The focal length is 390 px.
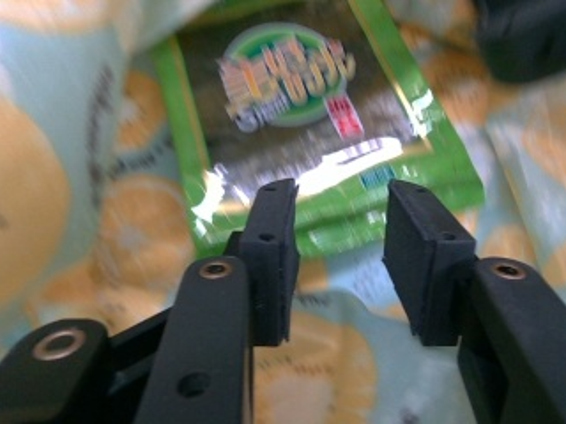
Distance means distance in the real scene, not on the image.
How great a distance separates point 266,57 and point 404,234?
0.350 ft

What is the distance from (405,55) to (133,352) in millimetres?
152

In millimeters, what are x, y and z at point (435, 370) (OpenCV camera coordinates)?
(54, 56, 130)

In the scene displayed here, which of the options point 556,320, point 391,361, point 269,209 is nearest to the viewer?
point 556,320

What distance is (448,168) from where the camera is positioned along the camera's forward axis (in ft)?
0.46

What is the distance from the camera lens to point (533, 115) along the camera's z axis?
14.5 centimetres

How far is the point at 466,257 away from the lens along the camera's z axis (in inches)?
3.06

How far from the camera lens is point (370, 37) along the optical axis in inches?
6.51

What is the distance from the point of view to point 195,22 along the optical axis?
169mm

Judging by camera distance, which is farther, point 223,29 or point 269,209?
point 223,29

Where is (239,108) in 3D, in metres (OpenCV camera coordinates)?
(-0.017, -0.041, 0.153)

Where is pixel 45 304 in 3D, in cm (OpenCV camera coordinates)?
(-8.4, 3.3, 14.4)

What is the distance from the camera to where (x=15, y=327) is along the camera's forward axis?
0.462ft

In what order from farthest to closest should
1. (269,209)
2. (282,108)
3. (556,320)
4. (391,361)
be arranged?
(282,108) > (391,361) > (269,209) > (556,320)

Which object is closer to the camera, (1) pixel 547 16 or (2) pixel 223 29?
(1) pixel 547 16

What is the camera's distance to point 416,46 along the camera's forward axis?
0.18m

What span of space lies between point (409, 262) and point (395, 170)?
0.06m

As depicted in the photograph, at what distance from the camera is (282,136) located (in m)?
0.15

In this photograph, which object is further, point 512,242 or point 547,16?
point 512,242

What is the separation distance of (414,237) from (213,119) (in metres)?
0.10

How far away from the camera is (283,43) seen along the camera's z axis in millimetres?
166

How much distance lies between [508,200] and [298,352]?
102 mm

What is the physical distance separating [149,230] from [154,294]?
2.5cm
